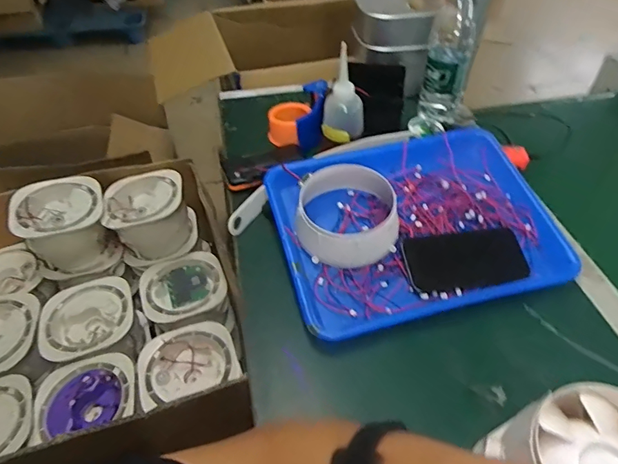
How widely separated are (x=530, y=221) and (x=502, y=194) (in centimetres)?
5.5

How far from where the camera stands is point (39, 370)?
2.161 feet

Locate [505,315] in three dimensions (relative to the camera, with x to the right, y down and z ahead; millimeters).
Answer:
(223, 94, 499)

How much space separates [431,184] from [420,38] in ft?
0.91

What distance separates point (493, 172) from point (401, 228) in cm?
16.9

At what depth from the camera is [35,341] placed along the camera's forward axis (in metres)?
0.66

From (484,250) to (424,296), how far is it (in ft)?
0.41

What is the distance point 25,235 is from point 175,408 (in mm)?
414

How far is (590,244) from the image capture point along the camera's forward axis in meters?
1.11

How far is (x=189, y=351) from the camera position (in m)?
0.67

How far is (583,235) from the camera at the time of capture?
1121 mm

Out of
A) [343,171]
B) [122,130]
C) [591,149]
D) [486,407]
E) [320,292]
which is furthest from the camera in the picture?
[122,130]

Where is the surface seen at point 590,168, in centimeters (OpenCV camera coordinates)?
(68.7, -15.4, 107.6)

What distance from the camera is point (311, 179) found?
0.55 metres

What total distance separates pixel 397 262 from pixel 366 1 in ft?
1.66

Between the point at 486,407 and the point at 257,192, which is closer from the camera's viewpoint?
the point at 486,407

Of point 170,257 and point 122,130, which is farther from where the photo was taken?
point 122,130

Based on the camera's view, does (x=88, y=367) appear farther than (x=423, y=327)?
Yes

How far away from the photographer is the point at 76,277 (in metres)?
0.75

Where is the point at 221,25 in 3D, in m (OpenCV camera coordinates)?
(-0.223, -0.527, 1.130)

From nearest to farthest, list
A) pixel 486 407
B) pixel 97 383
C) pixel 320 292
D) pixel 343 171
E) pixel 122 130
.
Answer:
pixel 486 407, pixel 320 292, pixel 343 171, pixel 97 383, pixel 122 130

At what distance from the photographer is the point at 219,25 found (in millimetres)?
1124

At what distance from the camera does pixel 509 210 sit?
58.1cm
